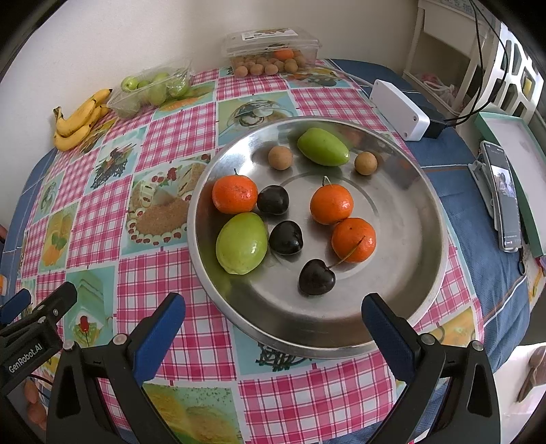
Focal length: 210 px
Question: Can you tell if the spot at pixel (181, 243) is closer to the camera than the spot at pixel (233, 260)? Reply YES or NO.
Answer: NO

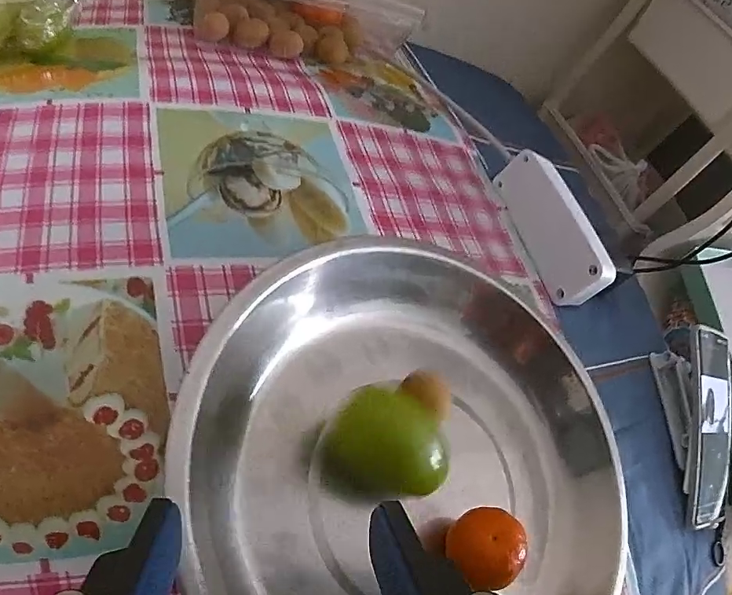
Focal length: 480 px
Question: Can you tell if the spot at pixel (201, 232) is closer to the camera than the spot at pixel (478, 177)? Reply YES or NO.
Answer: YES

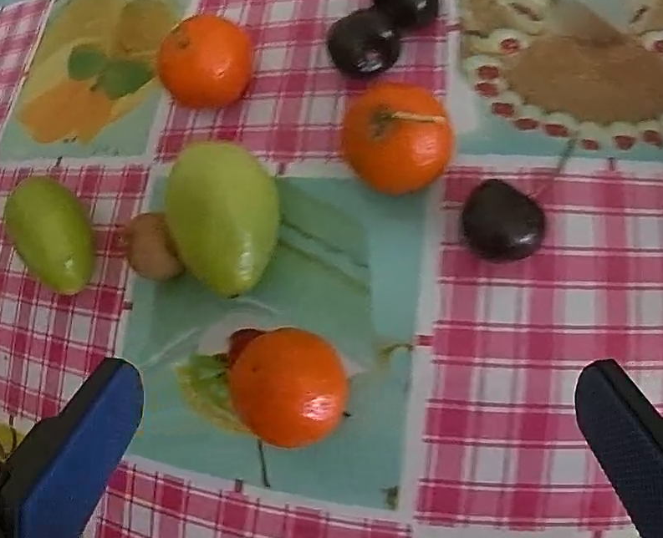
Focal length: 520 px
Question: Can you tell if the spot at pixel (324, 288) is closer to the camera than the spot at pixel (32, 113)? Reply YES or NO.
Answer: YES

